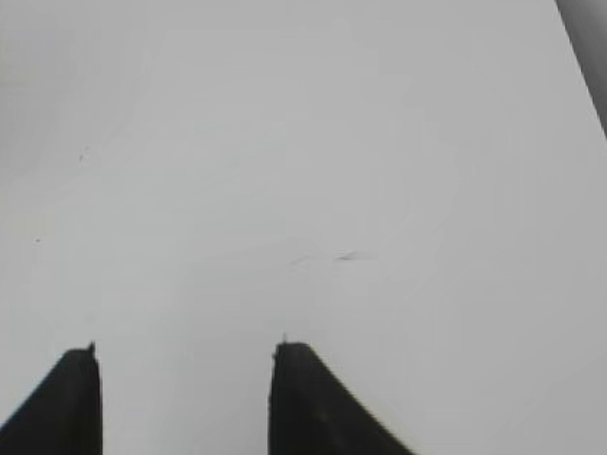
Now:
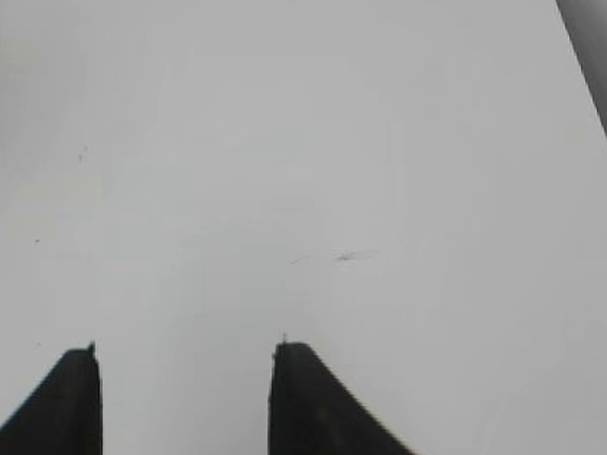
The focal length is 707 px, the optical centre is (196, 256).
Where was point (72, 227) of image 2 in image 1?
[72, 227]
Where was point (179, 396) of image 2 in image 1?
[179, 396]
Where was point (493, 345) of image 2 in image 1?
[492, 346]
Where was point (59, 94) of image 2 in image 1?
[59, 94]
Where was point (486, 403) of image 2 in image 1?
[485, 403]
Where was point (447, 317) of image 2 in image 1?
[446, 317]
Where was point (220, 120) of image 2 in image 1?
[219, 120]
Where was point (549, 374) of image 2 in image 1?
[548, 374]
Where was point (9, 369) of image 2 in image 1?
[9, 369]
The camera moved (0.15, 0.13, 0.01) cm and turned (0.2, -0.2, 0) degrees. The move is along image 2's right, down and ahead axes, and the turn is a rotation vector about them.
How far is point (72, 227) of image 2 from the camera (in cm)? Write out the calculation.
Same point in image 1: (72, 227)
Lens distortion: small
Corrected for the turn = (72, 227) rotated by (-0.2, 0.2, 0) degrees = (75, 229)
Disparity in x = 75 − 72 = 3 px, too small to triangulate
Estimated depth ≈ 42.9 cm
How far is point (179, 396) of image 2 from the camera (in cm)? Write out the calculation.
Same point in image 1: (179, 396)
Lens distortion: small
Corrected for the turn = (179, 396) rotated by (-0.2, 0.2, 0) degrees = (181, 399)
Disparity in y = 399 − 396 = 3 px, too small to triangulate
Estimated depth ≈ 37.6 cm
